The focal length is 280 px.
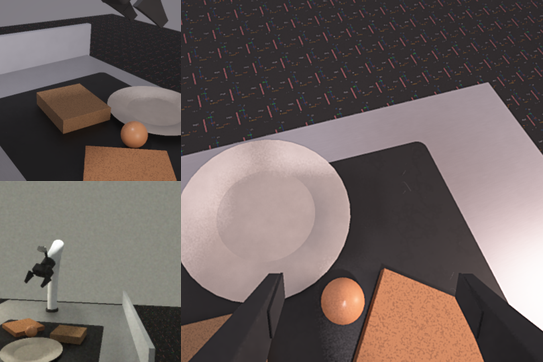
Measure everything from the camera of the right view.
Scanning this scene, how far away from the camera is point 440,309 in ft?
1.272

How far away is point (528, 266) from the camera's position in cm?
46.3

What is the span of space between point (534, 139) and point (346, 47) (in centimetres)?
137.5

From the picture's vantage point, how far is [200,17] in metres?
1.831

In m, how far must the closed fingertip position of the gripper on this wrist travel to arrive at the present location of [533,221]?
0.454

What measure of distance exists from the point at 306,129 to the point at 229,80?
4.699ft

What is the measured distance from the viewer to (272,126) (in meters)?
1.557

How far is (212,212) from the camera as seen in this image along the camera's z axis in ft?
1.340

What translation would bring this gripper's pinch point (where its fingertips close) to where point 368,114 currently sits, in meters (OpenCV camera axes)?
(0.007, -0.186, 0.390)

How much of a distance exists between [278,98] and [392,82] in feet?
2.440

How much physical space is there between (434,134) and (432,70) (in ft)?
5.253

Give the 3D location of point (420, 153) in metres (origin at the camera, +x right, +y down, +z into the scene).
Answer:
(0.109, -0.052, 0.524)

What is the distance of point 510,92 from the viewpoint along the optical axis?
1.987 metres

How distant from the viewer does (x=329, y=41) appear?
6.323 feet

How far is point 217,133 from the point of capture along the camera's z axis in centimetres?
148.2

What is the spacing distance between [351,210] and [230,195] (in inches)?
7.51

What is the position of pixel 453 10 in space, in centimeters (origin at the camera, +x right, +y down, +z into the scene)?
(74.2, -138.7, 230.7)

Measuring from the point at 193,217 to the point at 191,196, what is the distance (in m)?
0.034

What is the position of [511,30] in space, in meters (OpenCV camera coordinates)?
(1.205, -1.213, 2.308)

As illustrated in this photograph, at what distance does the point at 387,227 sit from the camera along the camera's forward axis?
45.1 centimetres
